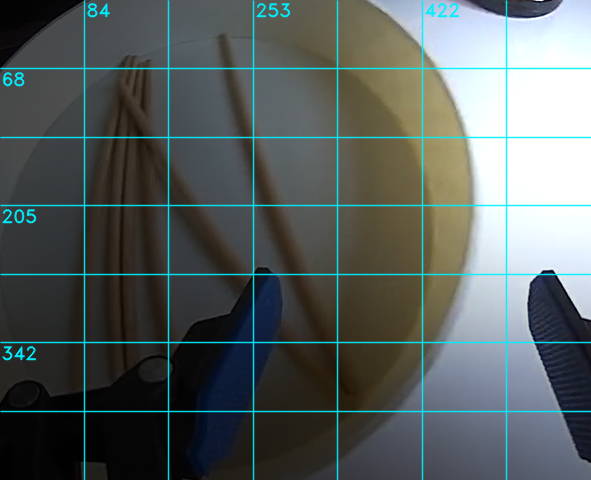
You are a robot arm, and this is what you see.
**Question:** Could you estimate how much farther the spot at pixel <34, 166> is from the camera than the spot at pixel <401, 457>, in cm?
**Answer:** 6.1

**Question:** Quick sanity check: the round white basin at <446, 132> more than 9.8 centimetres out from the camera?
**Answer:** Yes

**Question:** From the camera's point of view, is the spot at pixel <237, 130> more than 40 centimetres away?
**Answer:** No

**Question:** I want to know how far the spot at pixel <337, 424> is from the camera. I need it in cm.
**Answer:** 20.8

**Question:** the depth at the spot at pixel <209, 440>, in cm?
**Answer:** 7.6

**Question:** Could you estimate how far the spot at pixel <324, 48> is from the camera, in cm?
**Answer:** 28.4

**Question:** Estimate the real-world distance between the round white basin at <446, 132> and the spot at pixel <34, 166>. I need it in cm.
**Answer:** 25.6

